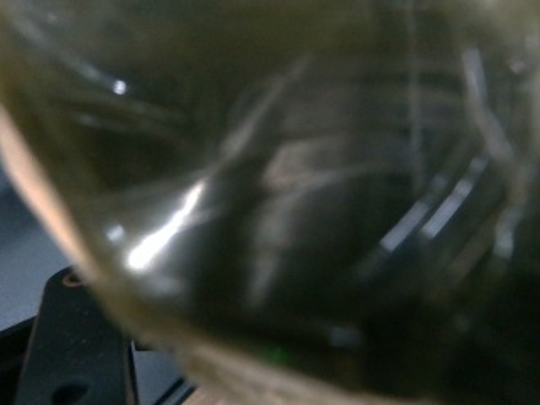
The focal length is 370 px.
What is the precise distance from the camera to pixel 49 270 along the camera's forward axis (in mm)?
168

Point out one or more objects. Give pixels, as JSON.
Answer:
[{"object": "glass", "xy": [287, 194]}]

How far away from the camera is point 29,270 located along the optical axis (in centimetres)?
16.8

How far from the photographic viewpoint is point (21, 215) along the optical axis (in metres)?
0.18

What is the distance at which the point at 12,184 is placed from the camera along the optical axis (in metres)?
0.18
